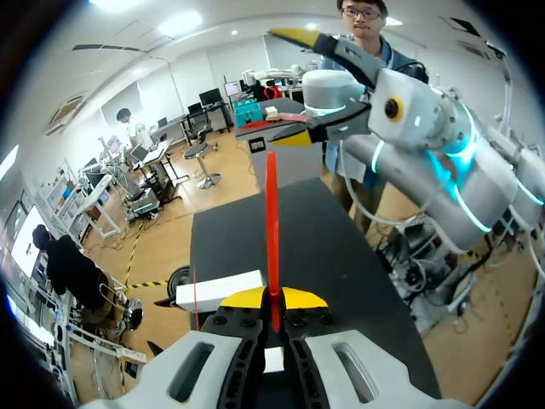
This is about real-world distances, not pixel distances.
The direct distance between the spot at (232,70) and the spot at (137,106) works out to 2993 millimetres.
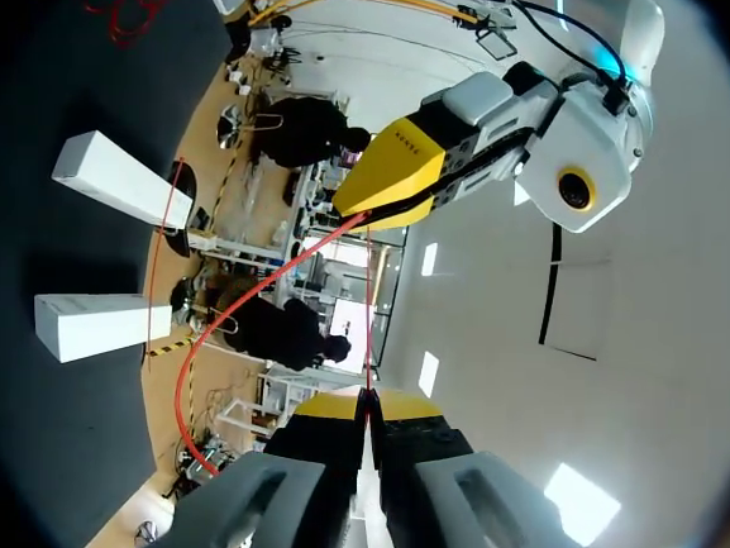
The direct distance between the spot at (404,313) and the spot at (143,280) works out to 5695 millimetres.
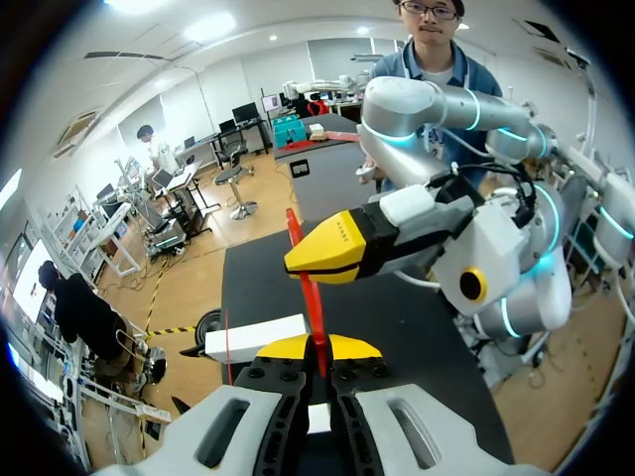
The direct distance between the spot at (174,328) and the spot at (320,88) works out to 2541 millimetres.
